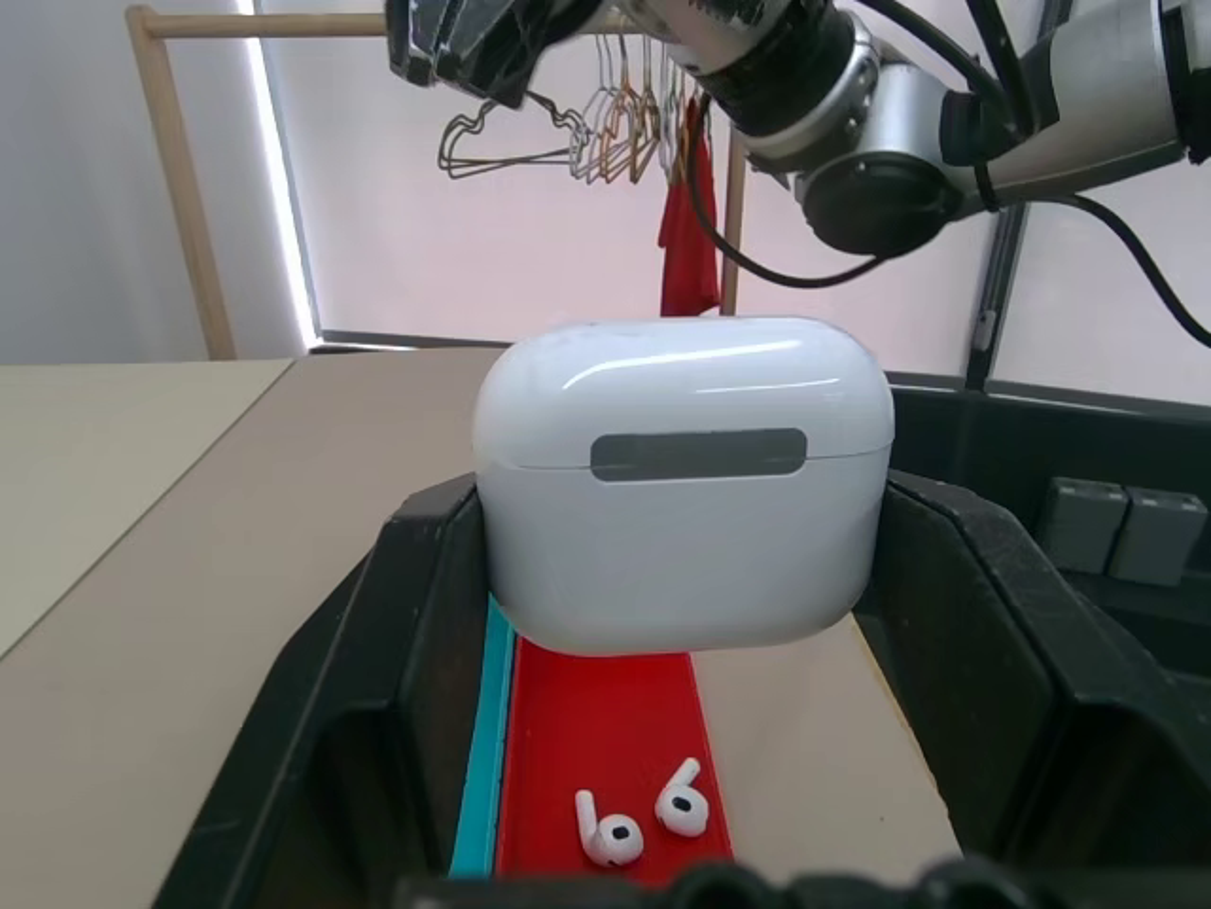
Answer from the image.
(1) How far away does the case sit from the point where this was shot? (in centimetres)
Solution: 8.5 centimeters
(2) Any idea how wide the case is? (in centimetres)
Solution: 4.8 centimeters
